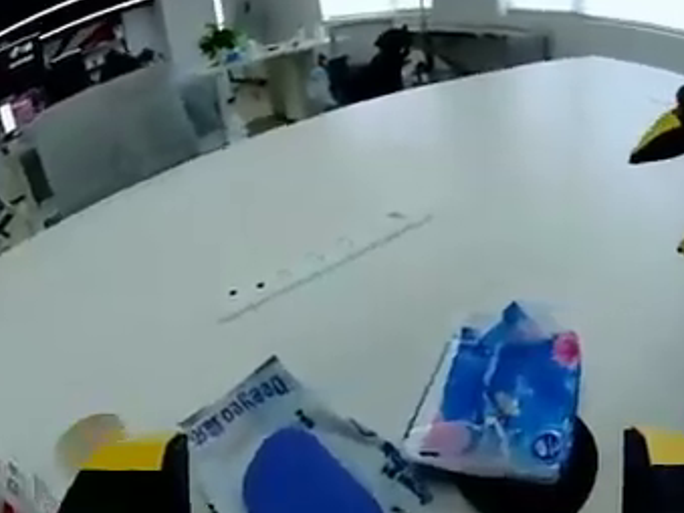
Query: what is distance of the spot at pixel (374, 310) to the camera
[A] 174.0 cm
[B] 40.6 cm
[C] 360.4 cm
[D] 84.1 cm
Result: B
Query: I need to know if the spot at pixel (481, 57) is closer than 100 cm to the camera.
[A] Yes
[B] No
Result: B
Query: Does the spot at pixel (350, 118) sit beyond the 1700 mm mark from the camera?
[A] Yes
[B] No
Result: B
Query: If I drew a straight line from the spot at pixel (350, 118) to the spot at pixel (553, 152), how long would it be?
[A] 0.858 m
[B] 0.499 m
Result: B
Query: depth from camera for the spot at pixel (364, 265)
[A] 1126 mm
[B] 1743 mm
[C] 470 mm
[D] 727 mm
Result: C
